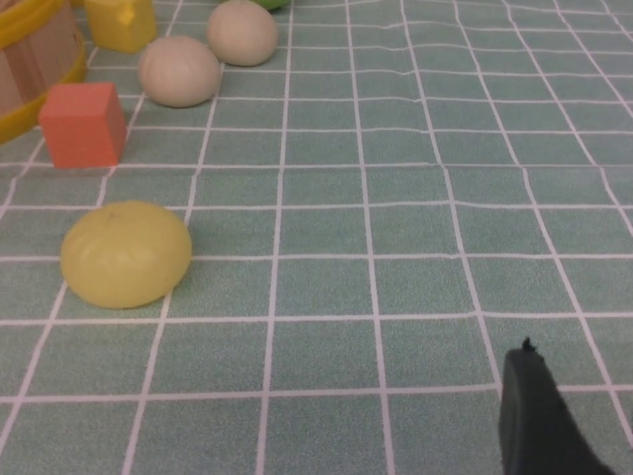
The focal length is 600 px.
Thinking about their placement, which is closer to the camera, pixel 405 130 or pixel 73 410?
pixel 73 410

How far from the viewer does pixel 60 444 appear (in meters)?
0.230

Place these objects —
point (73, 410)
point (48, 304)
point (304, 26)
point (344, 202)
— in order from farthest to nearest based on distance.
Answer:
point (304, 26) > point (344, 202) > point (48, 304) > point (73, 410)

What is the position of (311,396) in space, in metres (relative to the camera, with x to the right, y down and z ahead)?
(-0.002, 0.063, 0.241)

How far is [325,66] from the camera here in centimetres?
44.8

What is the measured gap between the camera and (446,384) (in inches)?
9.53

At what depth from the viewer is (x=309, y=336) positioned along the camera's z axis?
0.262 m

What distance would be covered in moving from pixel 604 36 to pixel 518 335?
33.6cm

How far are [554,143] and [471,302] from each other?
0.498 feet

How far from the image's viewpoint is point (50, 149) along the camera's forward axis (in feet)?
1.136

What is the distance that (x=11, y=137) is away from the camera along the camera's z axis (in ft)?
1.237

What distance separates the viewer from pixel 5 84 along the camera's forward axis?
0.364m

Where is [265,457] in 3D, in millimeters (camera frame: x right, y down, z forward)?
(-19, 81, 223)

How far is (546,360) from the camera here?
0.249 metres

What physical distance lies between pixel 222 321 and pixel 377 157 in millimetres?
147

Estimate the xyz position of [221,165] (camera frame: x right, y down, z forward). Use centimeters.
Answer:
(-5.5, -4.2, 35.7)

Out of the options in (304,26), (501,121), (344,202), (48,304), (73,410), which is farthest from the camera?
(304,26)

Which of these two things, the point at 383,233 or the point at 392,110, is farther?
the point at 392,110

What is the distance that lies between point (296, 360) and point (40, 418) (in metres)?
0.100

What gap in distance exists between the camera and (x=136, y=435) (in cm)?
23.1

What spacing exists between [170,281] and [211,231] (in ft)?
0.169

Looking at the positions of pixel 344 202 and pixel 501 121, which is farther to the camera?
pixel 501 121

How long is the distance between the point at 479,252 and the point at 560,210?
0.060m
